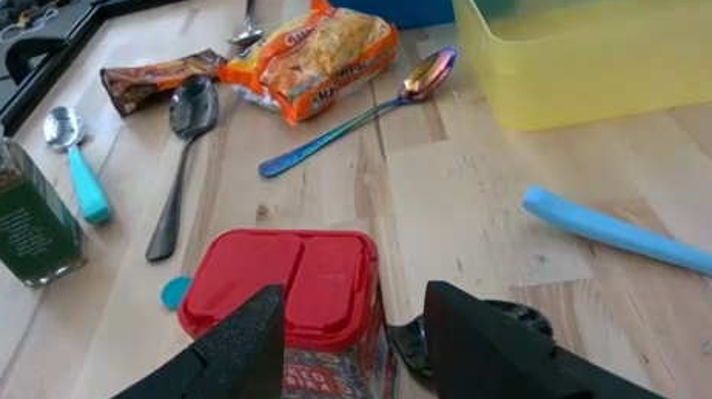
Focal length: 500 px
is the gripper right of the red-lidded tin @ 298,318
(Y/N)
Y.
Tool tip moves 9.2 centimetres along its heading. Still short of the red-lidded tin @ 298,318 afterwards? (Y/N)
N.
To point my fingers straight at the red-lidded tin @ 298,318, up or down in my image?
down
